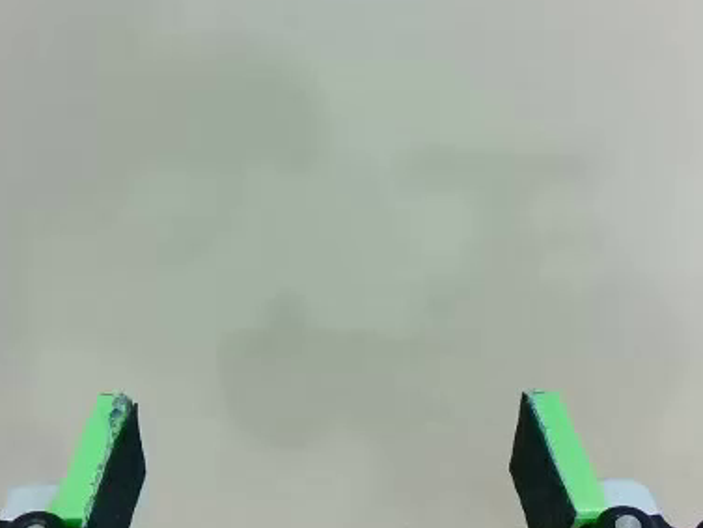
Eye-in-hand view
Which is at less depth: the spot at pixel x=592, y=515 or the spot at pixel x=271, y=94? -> spot at pixel x=592, y=515
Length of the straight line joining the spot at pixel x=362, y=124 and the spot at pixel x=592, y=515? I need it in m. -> 0.195
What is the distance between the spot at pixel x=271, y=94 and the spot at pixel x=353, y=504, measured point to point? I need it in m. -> 0.166
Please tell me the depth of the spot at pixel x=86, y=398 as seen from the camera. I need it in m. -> 0.238
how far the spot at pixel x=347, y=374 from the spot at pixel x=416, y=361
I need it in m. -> 0.028
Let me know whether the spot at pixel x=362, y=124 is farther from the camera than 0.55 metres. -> no
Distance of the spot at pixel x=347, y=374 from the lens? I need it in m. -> 0.259
